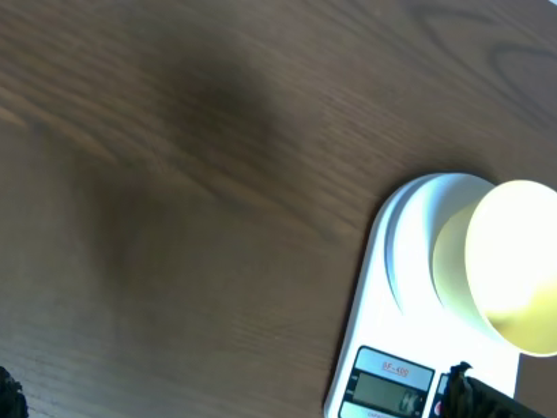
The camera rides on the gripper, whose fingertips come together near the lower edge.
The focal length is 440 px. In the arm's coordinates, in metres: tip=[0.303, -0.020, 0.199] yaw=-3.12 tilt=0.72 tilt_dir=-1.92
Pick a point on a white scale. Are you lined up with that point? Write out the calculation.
White scale: pixel (409, 341)
Spot straight below the gripper: (134, 357)
Error right in the picture ≈ 0.196 m
Error up in the picture ≈ 0.014 m
Picture right, in the arm's axes = (cos(yaw), sin(yaw)) = (cos(-3.12), sin(-3.12)) = (-1.000, -0.022)
Picture up, in the arm's axes = (-sin(yaw), cos(yaw)) = (0.022, -1.000)
Move = error right × picture right + error up × picture up = 0.196 × (-1.000, -0.022) + 0.014 × (0.022, -1.000) = (-0.196, -0.018) m
Target = tip + move = (0.303, -0.020) + (-0.196, -0.018) = (0.107, -0.038) m
Distance to move = √((-0.196)² + (-0.018)²) = 0.197 m
Lined up (within 0.02 m)? 0.197 ≥ 0.02, so no
